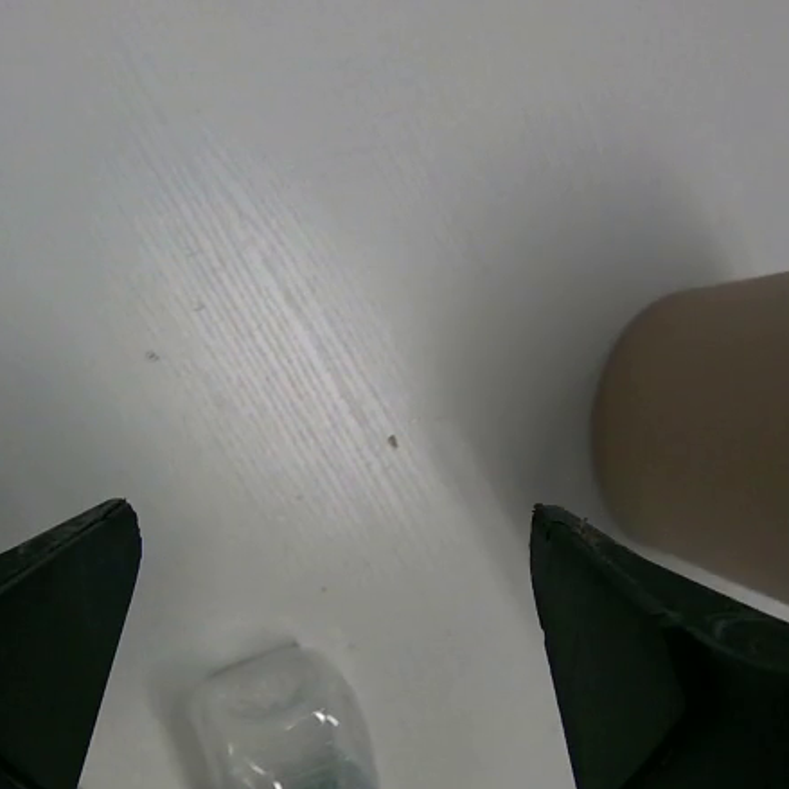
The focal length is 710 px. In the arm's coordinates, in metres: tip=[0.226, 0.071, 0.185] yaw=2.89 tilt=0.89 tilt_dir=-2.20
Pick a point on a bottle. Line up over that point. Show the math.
Bottle: pixel (281, 726)
Spot straight below the gripper: (182, 447)
Offset right in the image ≈ 0.045 m
Offset up in the image ≈ -0.137 m
Image right, in the arm's axes = (cos(yaw), sin(yaw)) = (cos(2.89), sin(2.89)) = (-0.969, 0.249)
Image up, in the arm's axes = (-sin(yaw), cos(yaw)) = (-0.249, -0.969)
Move = offset right × image right + offset up × image up = 0.045 × (-0.969, 0.249) + (-0.137) × (-0.249, -0.969) = (-0.009, 0.144) m
Goal = tip + move = (0.226, 0.071) + (-0.009, 0.144) = (0.217, 0.215) m
Length of the move = √((-0.009)² + 0.144²) = 0.144 m
Lined up to begin with (within 0.02 m)? 0.144 ≥ 0.02, so no
